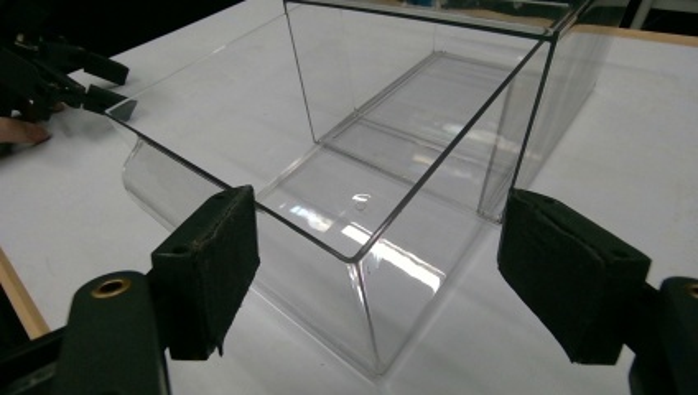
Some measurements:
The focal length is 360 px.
Compared with point [48, 204], is point [218, 30] closer to the camera? True or false? False.
So how far away from us is point [290, 101] in this picture? No need to be exact. Say it as you would aloud. Twenty-six centimetres.
How far from point [48, 204] is point [438, 241]? No need to be exact. Say it as you would aloud. Twenty-nine centimetres.
Which is closer to the camera if you compare point [596, 83] and point [662, 157]? Point [662, 157].
I want to know how far point [218, 30] is from point [596, 83]. No need to be exact. Say it as you would aloud. Forty-eight centimetres.
Range to point [48, 91]? No need to be exact. Say it as you would aloud. Thirty centimetres.
